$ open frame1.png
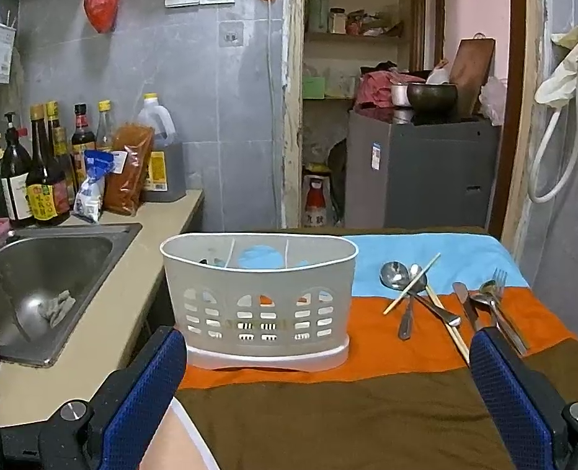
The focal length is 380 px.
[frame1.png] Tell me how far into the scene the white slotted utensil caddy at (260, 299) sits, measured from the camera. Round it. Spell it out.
thirty-four centimetres
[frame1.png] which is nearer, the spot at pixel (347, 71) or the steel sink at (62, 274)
the steel sink at (62, 274)
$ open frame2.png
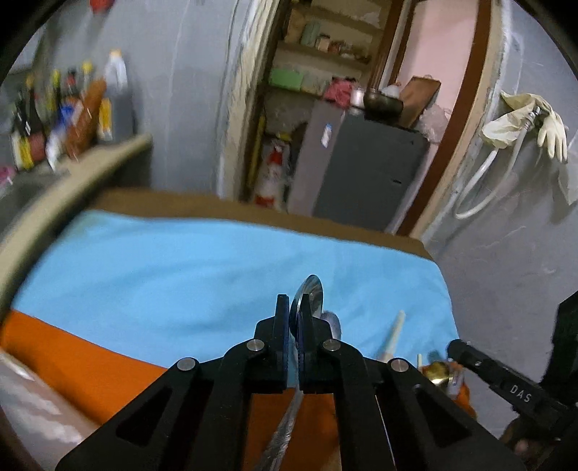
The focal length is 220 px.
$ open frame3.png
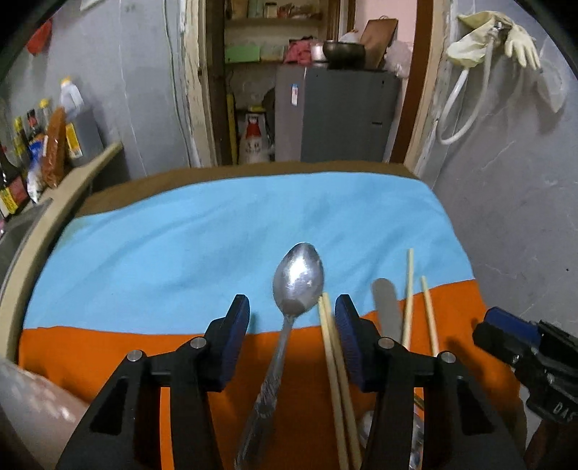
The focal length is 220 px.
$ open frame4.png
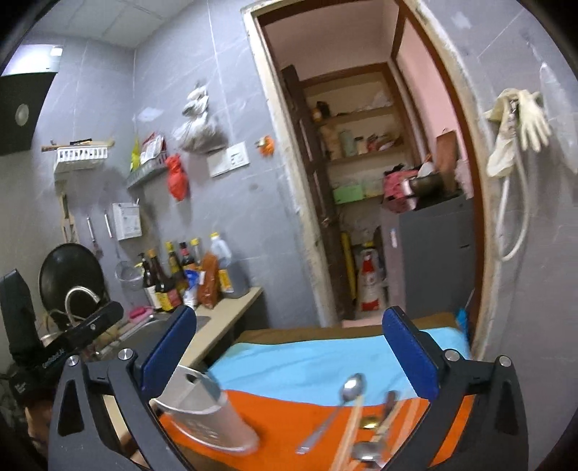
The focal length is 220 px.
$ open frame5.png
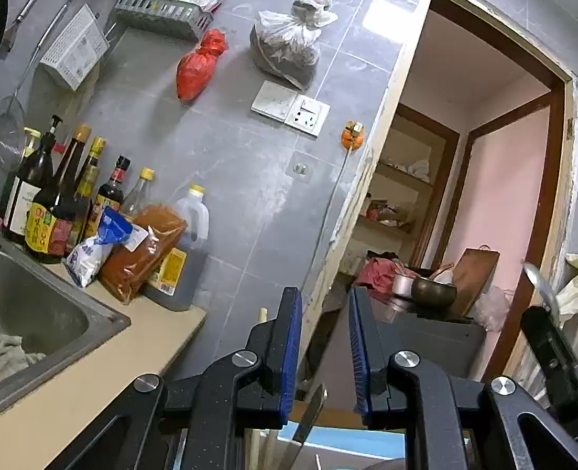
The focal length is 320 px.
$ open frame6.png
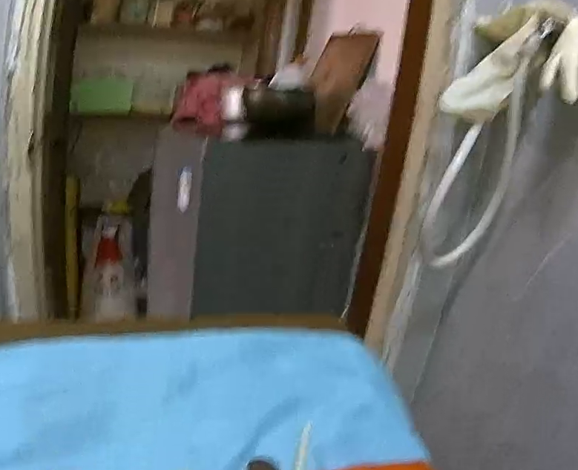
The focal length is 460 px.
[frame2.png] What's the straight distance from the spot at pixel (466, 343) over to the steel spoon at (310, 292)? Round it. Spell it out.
seventeen centimetres
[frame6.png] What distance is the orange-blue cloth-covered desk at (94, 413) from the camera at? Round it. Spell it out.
twenty-seven centimetres
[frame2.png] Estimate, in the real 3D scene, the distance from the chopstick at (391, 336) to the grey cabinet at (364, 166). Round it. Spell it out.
ninety-one centimetres
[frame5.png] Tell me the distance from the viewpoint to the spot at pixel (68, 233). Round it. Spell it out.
fifty-two centimetres
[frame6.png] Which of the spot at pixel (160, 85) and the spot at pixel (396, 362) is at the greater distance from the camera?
the spot at pixel (160, 85)
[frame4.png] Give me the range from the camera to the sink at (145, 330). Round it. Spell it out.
seventy-two centimetres
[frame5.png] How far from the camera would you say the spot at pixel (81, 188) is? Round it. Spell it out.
fifty-eight centimetres
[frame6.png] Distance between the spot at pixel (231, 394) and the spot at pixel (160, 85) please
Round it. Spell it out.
one hundred eighty-one centimetres
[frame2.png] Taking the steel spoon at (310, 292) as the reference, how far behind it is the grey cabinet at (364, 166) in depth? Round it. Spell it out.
eighty-two centimetres
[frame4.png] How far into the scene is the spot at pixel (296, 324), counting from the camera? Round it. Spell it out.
eighty-eight centimetres
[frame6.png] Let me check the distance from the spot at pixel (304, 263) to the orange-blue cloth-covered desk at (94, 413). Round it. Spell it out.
one hundred three centimetres
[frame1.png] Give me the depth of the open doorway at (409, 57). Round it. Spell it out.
two hundred centimetres
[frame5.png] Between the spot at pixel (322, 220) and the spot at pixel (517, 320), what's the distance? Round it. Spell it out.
seventy-seven centimetres
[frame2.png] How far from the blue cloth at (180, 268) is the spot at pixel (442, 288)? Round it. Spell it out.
thirty-one centimetres
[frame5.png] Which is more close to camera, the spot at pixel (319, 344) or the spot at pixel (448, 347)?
the spot at pixel (448, 347)
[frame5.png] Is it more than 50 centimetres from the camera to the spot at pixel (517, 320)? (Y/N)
Y
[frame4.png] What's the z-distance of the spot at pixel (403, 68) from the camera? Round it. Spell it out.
one hundred nineteen centimetres
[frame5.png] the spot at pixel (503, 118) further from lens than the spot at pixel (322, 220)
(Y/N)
Y
